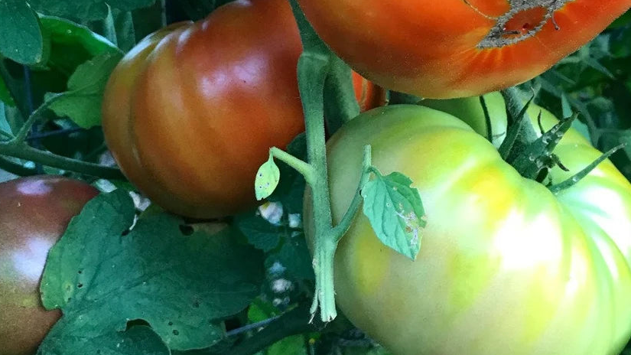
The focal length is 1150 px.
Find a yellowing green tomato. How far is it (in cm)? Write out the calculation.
Position in the image: (489, 256)
Opposite edges: (327, 157), (629, 337)
Size in pixels = sqrt((629 - 327)^2 + (337 - 157)^2) = 352 px
True size: about 8.9 cm
Distance = focal length * true size / size in pixels = 1150 * 8.9 / 352 = 29.1 cm
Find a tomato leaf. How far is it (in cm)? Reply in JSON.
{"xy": [125, 294], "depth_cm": 35.7}
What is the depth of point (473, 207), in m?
0.289
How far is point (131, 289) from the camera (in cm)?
35.8
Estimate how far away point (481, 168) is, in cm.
29.9
